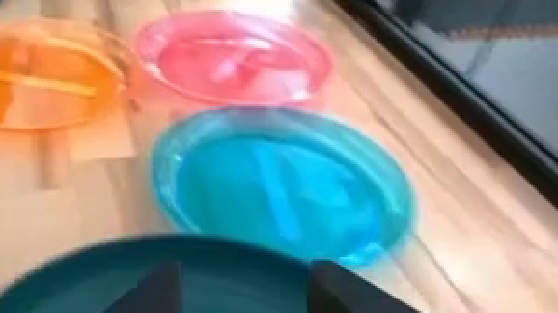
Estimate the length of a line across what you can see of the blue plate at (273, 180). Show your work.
Actual size: about 16.0 cm
Edge pixels: (155, 149), (414, 212)
Apparent size = sqrt((414 - 155)^2 + (212 - 149)^2) = 267 px
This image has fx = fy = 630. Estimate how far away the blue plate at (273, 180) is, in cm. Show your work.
Distance from the camera = focal length * actual size / apparent size = 630 * 16.0 / 267 = 37.8 cm
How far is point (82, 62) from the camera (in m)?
0.489
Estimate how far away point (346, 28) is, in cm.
59.5
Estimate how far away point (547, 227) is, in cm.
38.6
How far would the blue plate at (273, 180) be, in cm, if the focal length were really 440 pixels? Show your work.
Distance from the camera = focal length * actual size / apparent size = 440 * 16.0 / 267 = 26.4 cm
